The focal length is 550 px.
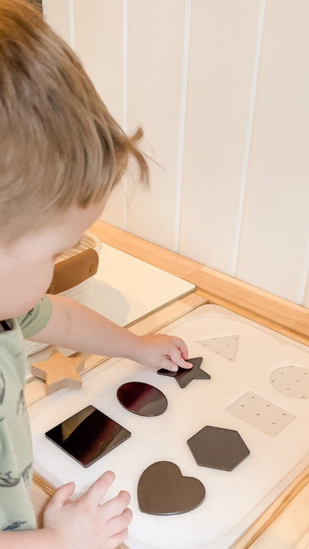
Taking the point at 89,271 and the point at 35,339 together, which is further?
the point at 89,271

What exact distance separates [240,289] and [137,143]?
0.47m

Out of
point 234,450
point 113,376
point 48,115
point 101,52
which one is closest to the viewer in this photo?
point 48,115

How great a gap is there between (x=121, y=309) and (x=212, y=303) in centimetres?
14

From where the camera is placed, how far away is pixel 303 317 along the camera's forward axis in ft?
2.73

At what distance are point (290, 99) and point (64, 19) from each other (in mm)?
493

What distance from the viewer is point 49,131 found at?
0.36 metres

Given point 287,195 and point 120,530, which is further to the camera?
point 287,195

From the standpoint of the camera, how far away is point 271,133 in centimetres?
80

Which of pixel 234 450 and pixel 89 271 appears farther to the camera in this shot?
pixel 89 271

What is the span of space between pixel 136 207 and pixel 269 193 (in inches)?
12.0

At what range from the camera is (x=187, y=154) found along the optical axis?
0.93 m

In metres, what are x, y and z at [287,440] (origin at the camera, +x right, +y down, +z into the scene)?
(0.15, 0.18, 0.61)

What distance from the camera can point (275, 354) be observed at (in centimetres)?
75

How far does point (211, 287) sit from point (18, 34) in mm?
598

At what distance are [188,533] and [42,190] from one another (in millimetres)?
336

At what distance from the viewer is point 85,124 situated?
1.23 feet

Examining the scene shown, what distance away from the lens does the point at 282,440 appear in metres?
0.61

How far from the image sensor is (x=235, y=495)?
1.76 feet

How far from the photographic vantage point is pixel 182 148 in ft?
3.05

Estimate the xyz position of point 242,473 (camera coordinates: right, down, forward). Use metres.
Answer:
(0.09, 0.21, 0.56)

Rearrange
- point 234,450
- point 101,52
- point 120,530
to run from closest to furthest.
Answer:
point 120,530 → point 234,450 → point 101,52

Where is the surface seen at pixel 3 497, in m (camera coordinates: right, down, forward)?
(-0.13, 0.20, 0.48)
